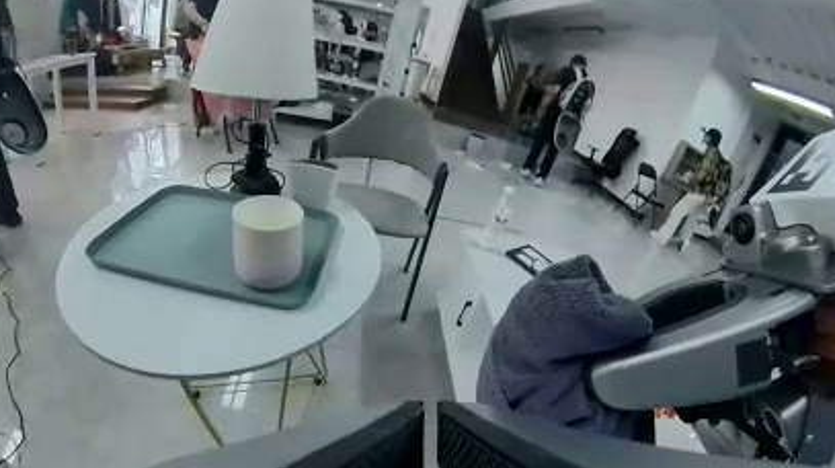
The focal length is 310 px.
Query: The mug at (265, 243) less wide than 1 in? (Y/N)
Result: N
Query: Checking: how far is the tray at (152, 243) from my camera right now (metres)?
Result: Around 0.363 m.
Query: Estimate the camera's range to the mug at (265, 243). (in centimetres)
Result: Roughly 32.5 cm.
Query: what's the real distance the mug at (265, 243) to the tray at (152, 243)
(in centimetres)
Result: Somewhere around 21.8 cm.
